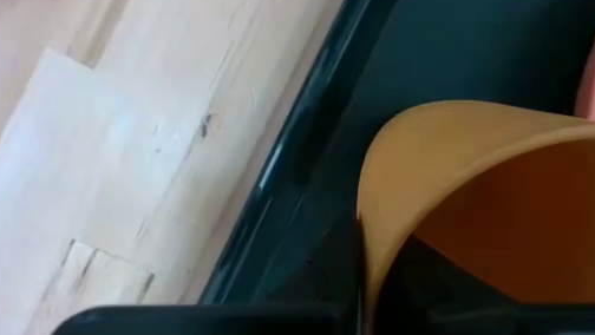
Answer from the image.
**Question:** How much distance separates the camera from pixel (381,64)? A rough figure will do. Don't use digits.
**Answer:** seventeen centimetres

**Question:** 20 centimetres — is pixel (113,94) closer than that to the camera?
**Answer:** yes

**Question:** What's the camera depth reading for pixel (384,251)? A rough figure will do. Don't use digits.
**Answer:** seven centimetres

**Question:** At what distance from the camera does pixel (164,85) appear? A rough figure will do. Don't use digits.
**Answer:** seventeen centimetres

**Question:** Let me know the depth of pixel (566,19). A rough figure will do. Don't use digits.
**Answer:** seventeen centimetres

